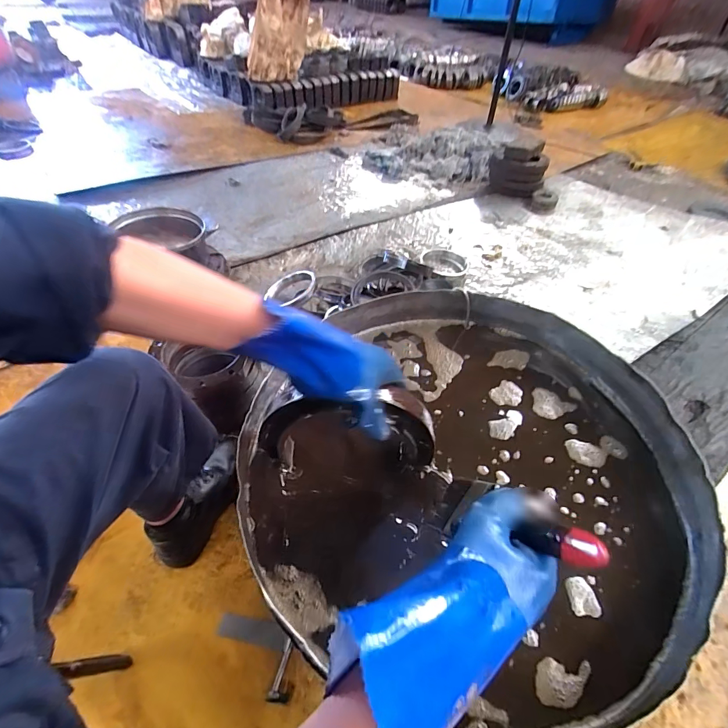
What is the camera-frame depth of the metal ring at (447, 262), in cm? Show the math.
Opposite edges: (421, 254), (466, 270)
Real span parallel to the image plane ≈ 17.4 cm
Span in pixels = √((466 − 421)² + (270 − 254)²) = 48 px
Focal length ≈ 390 px
Distance from the camera = focal length × real span ÷ span in pixels = 390 × 17.4 ÷ 48 = 141.4 cm
